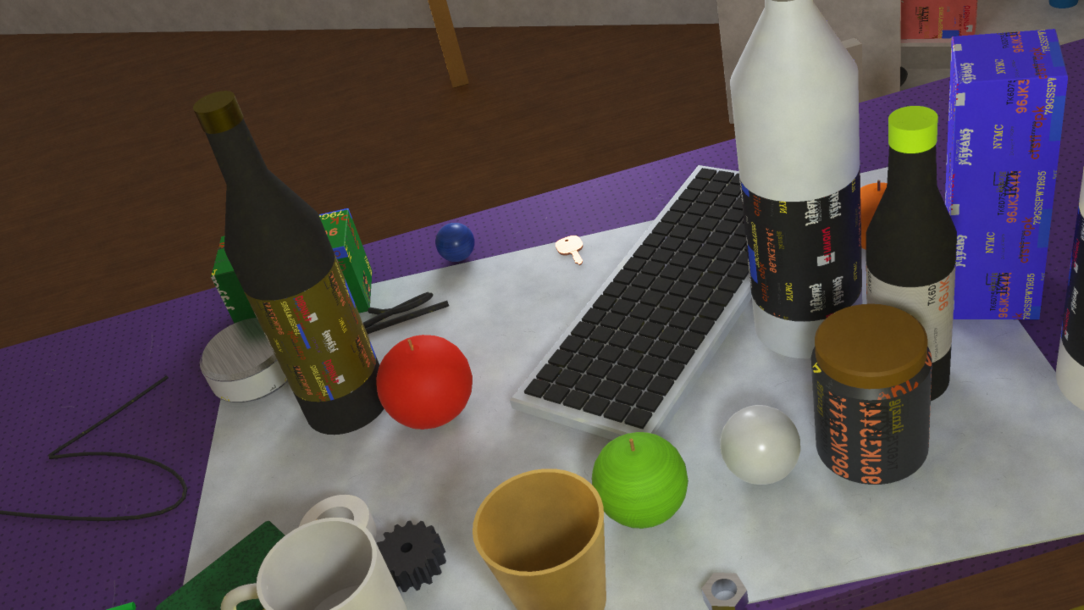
The image puts the can located at [241, 363] at a depth of 950 millimeters.
Comparing how far pixel [361, 264] and the bottle located at [291, 280] are from the camera, the nearer is the bottle located at [291, 280].
As the crow flies, the can located at [241, 363] to the nut located at [723, 585] is 478 millimeters.
Given pixel [823, 346] and pixel [445, 203], the farther one from the lens is pixel [445, 203].
Of pixel [42, 97] and the nut located at [723, 585], the more remote from the camera is pixel [42, 97].
